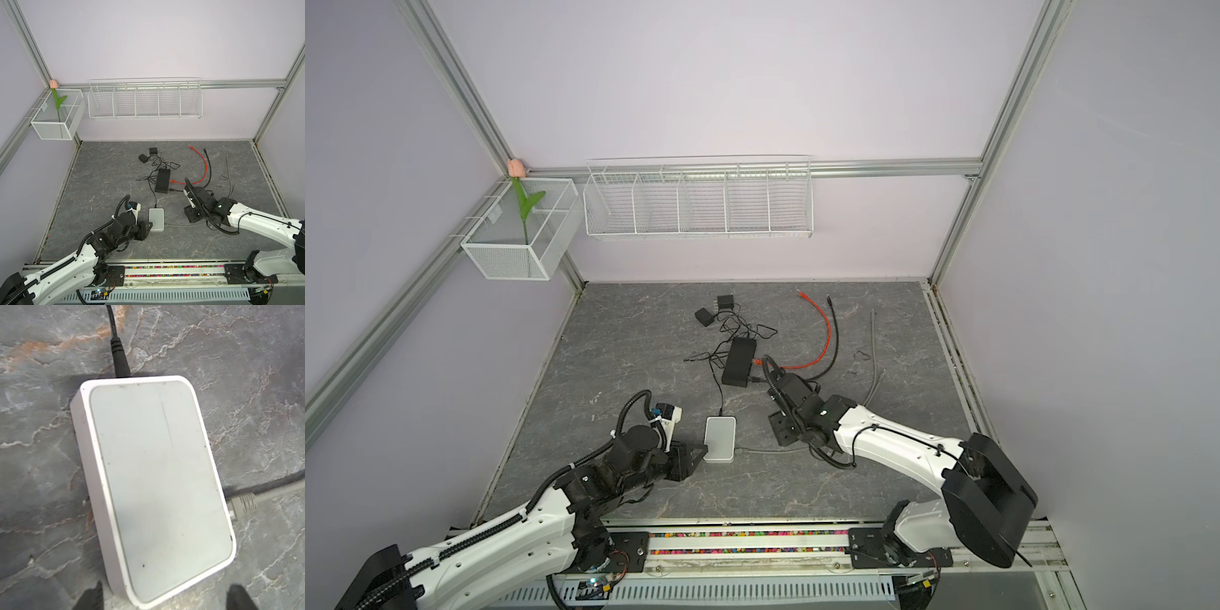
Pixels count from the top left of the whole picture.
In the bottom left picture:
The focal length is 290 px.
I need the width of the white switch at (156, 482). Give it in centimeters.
Around 7.3 cm.
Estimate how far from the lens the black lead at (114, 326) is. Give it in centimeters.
Around 18.1 cm.
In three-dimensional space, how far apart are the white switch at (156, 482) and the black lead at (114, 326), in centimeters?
Around 9.7 cm.
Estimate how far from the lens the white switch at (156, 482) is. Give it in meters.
Around 0.146 m.
